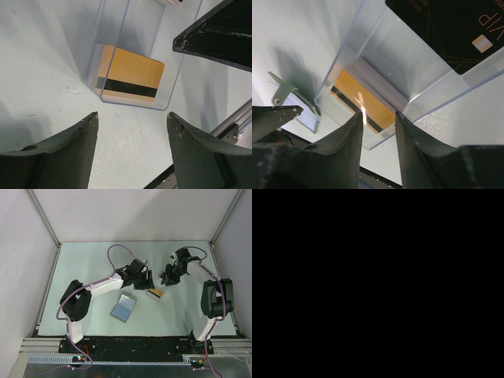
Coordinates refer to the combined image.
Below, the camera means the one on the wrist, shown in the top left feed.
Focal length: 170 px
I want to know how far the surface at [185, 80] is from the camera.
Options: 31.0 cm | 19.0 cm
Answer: 31.0 cm
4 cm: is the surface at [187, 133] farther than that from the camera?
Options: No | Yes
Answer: Yes
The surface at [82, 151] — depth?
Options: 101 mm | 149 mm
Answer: 101 mm
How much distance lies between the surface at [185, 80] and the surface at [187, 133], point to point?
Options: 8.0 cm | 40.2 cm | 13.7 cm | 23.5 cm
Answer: 23.5 cm
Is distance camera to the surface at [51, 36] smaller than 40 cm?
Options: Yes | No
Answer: Yes
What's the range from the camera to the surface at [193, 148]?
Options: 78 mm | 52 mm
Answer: 78 mm
